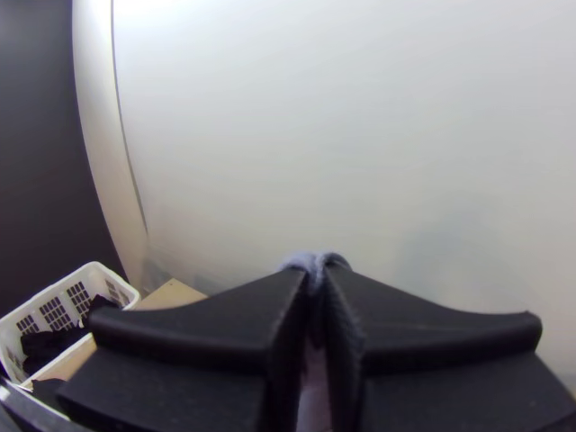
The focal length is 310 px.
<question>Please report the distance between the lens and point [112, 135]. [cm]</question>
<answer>109.9 cm</answer>
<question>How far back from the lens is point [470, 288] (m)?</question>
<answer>0.541 m</answer>
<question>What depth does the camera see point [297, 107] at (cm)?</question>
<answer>58.9 cm</answer>
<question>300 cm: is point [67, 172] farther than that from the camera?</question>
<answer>no</answer>
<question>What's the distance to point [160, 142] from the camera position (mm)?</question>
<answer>901 mm</answer>
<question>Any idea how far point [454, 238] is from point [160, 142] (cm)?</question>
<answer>85.6 cm</answer>
